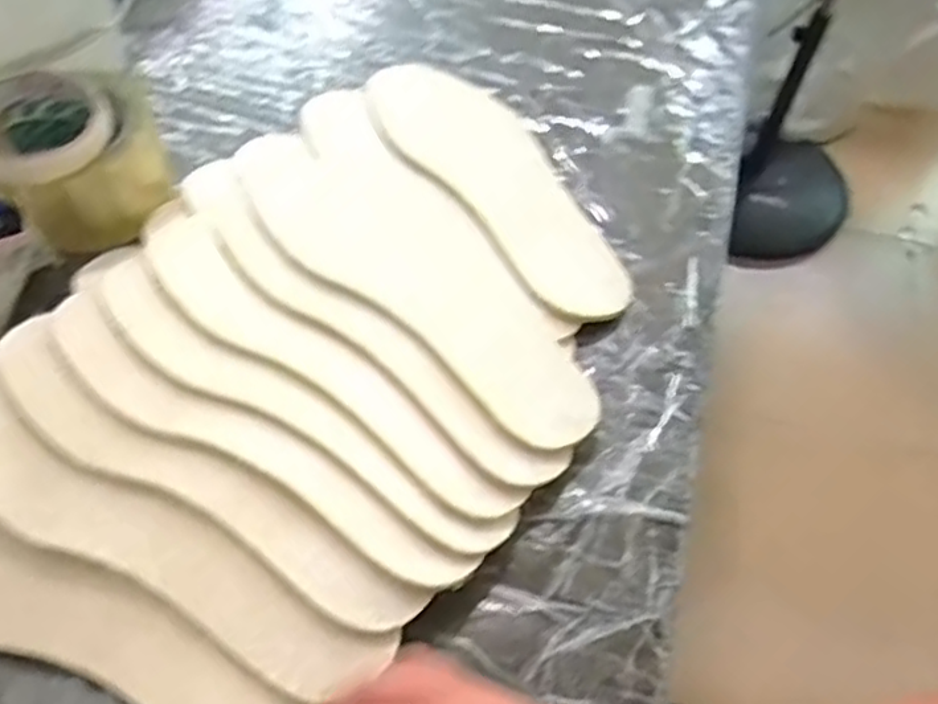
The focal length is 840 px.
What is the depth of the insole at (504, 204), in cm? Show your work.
Edge pixels: (388, 67), (622, 312)
Real size: about 23.2 cm
Size in the image = sqrt((622 - 388)^2 + (312 - 67)^2) = 339 px
Distance = focal length * real size / size in the image = 840 * 23.2 / 339 = 57.5 cm
